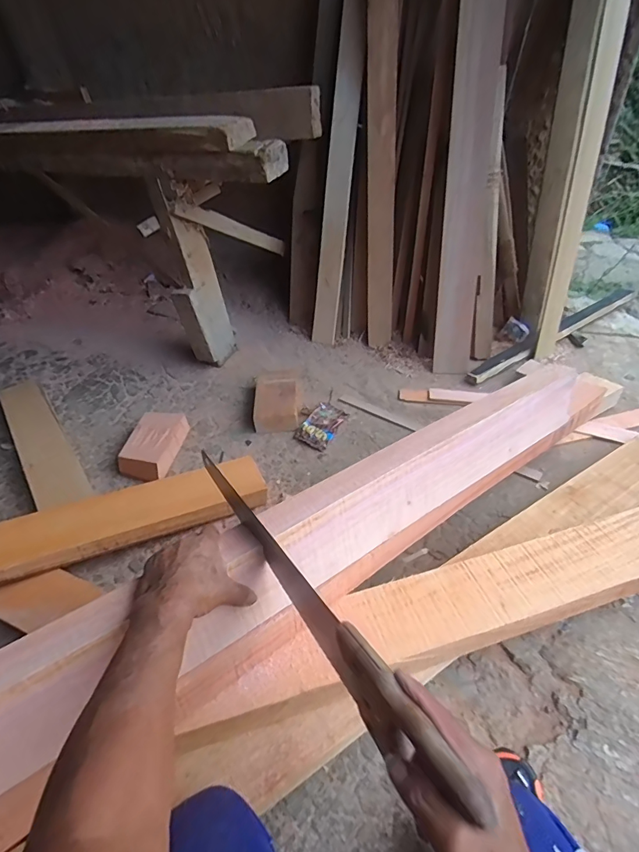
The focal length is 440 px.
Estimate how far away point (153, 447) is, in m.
1.18
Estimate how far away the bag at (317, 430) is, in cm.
124.7
